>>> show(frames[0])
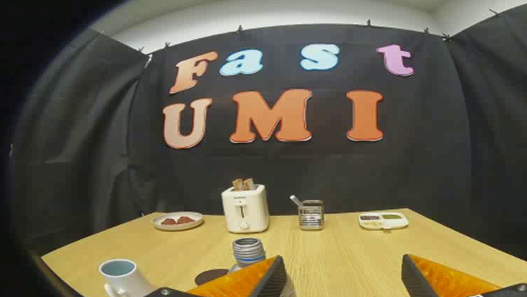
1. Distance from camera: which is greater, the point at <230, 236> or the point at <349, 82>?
The point at <349, 82>.
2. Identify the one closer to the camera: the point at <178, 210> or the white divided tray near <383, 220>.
The white divided tray near <383, 220>.
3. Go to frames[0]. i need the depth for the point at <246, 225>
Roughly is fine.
0.70 m.
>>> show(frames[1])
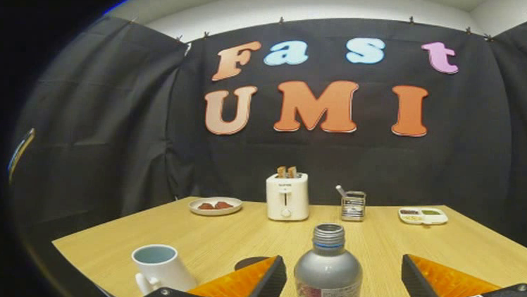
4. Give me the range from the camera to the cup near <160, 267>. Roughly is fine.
0.25 m.
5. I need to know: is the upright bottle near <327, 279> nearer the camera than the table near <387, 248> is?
Yes.
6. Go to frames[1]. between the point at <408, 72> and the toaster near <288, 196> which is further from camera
The point at <408, 72>.
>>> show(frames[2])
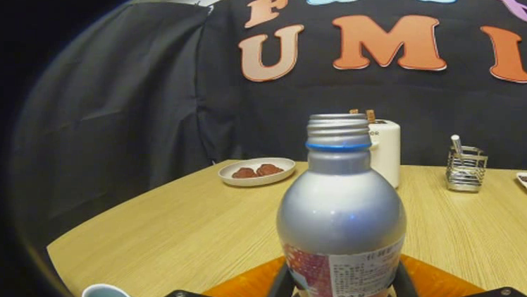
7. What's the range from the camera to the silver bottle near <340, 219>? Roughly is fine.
0.09 m.
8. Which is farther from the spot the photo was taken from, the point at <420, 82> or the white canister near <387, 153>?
The point at <420, 82>.
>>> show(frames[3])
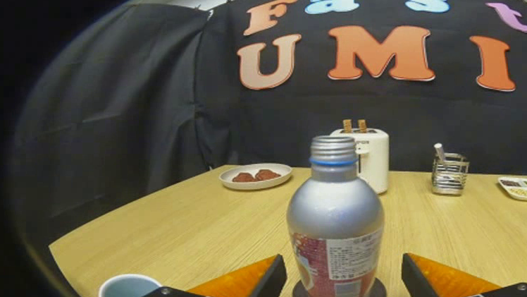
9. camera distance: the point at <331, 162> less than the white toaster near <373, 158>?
Yes.
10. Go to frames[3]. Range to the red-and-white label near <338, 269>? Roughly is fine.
0.14 m.
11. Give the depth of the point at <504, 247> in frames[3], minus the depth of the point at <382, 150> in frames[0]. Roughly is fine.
-0.71 m.
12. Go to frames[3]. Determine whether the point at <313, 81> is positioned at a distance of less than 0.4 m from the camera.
No.
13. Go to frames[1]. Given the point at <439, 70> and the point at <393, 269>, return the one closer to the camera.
The point at <393, 269>.
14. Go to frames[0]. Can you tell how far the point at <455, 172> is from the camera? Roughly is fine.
0.75 m.
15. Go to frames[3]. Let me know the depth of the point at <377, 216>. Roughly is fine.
0.14 m.
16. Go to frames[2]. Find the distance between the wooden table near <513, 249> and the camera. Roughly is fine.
0.12 m.
